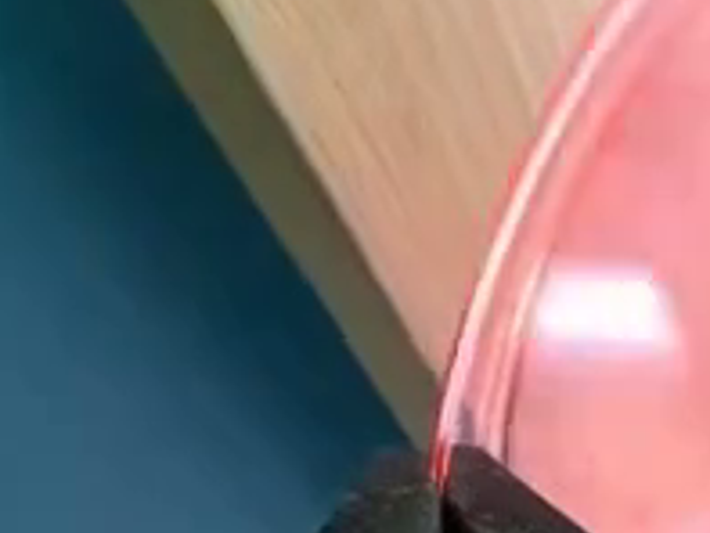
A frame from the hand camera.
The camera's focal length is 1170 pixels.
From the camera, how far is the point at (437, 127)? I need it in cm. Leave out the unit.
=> 13.9
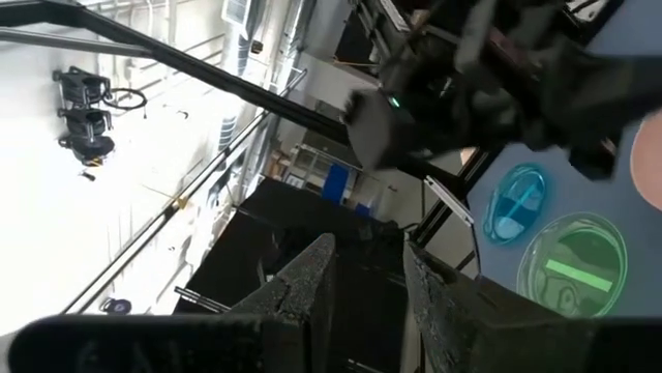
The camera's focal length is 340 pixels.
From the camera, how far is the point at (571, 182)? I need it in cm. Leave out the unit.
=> 48.3
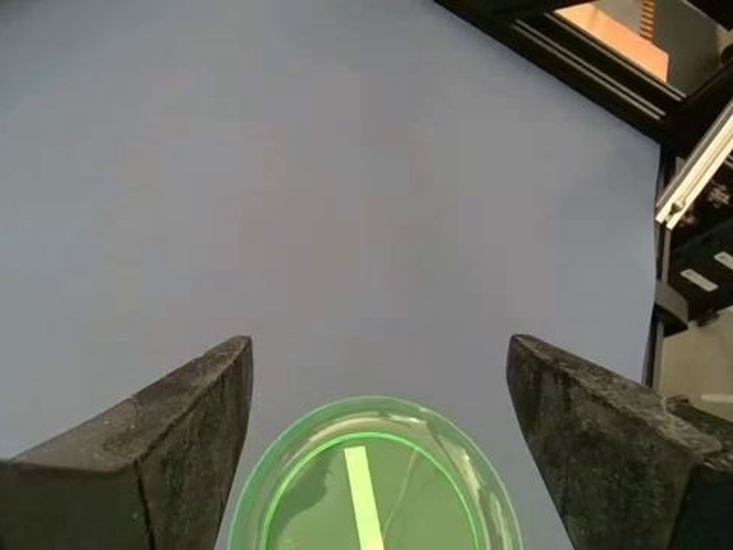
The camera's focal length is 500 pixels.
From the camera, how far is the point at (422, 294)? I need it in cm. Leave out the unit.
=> 33.5
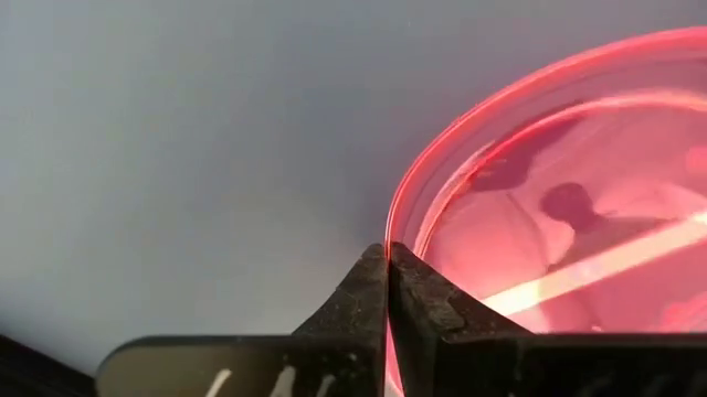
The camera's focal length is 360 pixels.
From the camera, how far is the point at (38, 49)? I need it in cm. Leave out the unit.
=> 7.5
